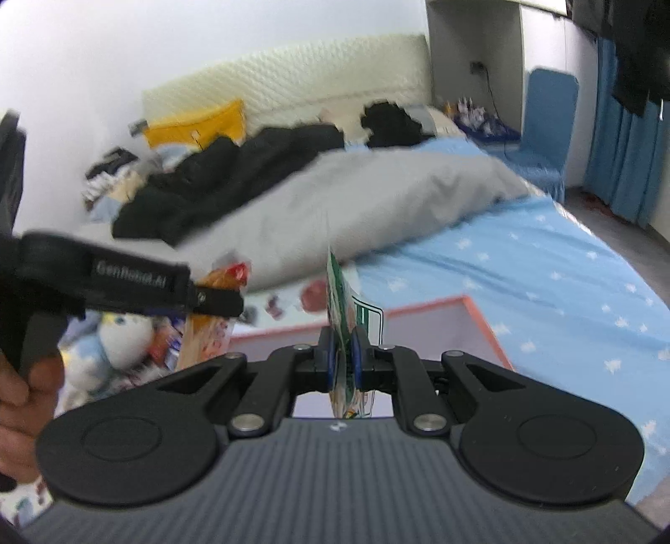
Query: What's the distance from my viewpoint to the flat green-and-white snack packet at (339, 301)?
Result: 0.13 m
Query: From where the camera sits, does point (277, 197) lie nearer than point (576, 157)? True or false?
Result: True
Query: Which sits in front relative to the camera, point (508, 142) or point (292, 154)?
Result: Point (292, 154)
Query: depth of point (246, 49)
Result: 1.52 m
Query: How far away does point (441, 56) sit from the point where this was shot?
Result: 1.59 m
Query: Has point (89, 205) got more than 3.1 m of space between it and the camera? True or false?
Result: False
